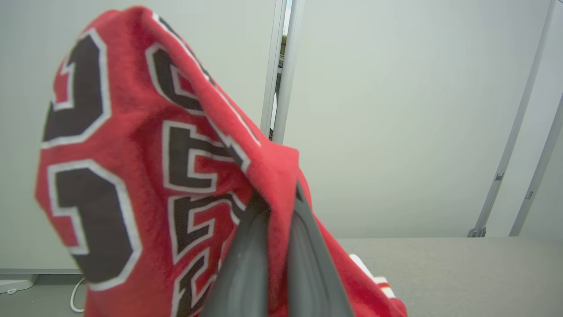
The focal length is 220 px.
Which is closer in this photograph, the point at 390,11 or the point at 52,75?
the point at 52,75

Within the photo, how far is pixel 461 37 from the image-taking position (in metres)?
0.73

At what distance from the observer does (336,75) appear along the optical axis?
66.8 cm

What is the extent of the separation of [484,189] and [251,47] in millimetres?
1212

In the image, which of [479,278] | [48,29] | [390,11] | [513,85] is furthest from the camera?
[513,85]

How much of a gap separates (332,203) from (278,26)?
61.1cm

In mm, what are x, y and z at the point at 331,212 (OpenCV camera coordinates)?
(196, 210, 810)

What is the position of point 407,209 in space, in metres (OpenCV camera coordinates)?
(0.538, 0.222, 0.898)

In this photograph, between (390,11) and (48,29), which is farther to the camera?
(390,11)

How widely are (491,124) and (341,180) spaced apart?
2.376 feet

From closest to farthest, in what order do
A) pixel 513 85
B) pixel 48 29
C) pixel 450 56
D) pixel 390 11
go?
pixel 48 29 < pixel 390 11 < pixel 450 56 < pixel 513 85

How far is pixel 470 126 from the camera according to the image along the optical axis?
85.2 cm

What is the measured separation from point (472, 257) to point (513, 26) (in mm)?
928

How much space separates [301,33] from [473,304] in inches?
28.02

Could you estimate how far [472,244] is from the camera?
535 mm

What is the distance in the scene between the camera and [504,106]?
2.857ft

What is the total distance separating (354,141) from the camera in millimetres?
748

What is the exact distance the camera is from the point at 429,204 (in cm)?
92.2

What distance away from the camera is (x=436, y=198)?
0.92 m

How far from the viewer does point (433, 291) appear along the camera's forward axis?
362mm

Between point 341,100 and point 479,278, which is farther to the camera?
point 341,100

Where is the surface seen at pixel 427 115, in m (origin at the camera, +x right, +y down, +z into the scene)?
(0.551, -0.155, 0.787)

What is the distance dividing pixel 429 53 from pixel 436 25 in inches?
3.49
